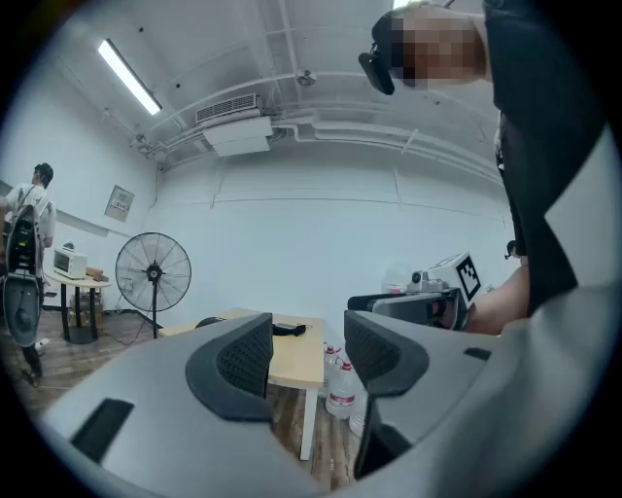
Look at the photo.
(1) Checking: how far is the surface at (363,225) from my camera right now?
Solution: About 5.8 feet
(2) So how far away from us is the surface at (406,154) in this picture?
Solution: About 6.4 feet
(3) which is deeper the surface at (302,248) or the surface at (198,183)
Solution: The surface at (198,183)
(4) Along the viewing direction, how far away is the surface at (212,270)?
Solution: About 5.9 feet
